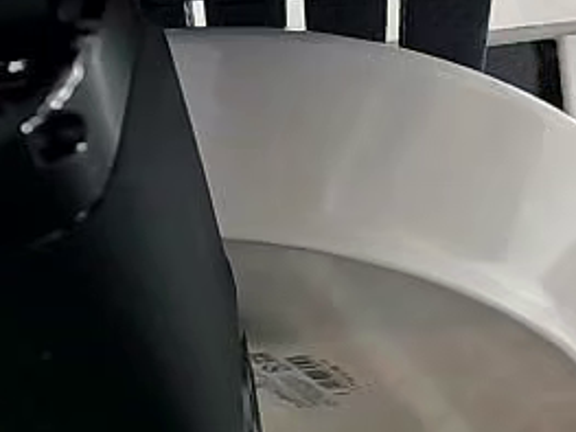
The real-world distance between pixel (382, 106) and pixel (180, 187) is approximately 1.7 inches.
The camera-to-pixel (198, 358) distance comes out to 2.9 inches.
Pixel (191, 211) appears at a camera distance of 2.9 inches.
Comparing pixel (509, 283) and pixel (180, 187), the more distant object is pixel (509, 283).
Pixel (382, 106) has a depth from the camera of 4.0 inches.
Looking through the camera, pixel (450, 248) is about 4.0 inches away.
